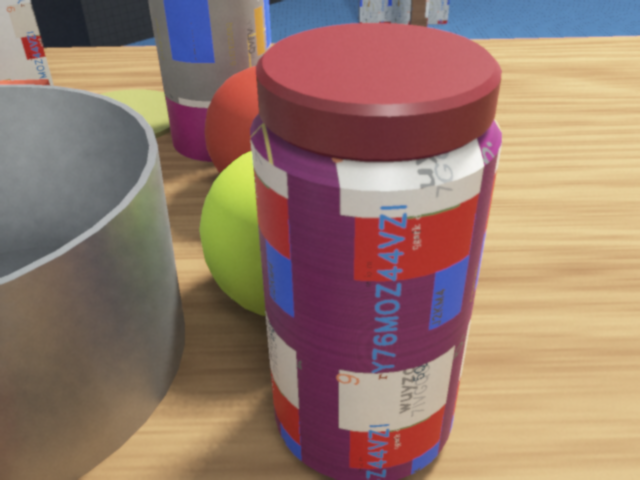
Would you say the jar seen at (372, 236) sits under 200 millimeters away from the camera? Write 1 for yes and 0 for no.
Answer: 1
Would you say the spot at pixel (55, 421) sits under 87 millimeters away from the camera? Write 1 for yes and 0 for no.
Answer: 0
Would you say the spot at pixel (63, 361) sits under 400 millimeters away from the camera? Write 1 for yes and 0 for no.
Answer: 1
